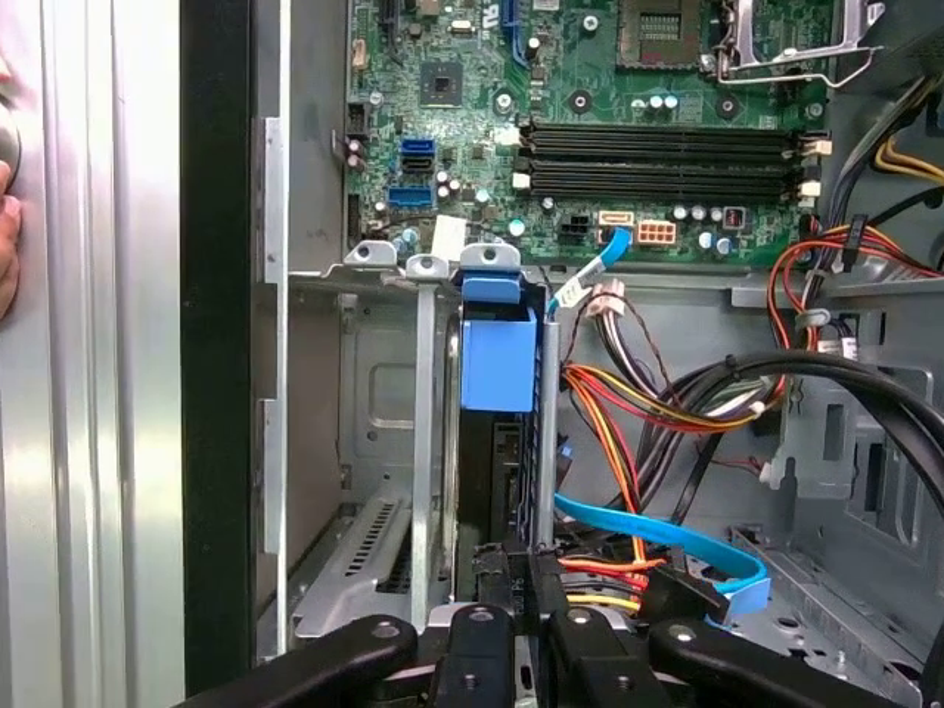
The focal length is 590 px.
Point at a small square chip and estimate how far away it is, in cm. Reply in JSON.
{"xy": [440, 77], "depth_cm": 29.5}
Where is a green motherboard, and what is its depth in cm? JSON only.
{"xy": [493, 111], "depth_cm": 29.8}
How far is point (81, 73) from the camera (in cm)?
31.9
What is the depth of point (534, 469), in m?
0.18
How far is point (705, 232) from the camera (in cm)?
29.8
